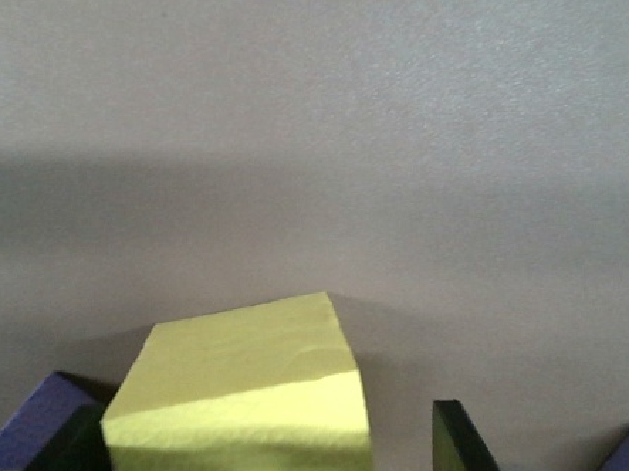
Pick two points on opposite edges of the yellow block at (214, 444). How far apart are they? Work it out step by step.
True size ≈ 5.9 cm
Opposite edges: (113, 462), (365, 418)
Size in the image = √((365 − 113)² + (462 − 418)²) = 256 px
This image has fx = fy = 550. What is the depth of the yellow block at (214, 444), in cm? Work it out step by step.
Distance from the camera = focal length × true size ÷ size in the image = 550 × 5.9 ÷ 256 = 12.7 cm
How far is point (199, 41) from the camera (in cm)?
17.5
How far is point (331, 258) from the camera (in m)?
0.187
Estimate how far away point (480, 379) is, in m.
0.197
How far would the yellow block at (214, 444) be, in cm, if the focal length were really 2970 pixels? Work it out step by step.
Distance from the camera = focal length × true size ÷ size in the image = 2970 × 5.9 ÷ 256 = 68.4 cm
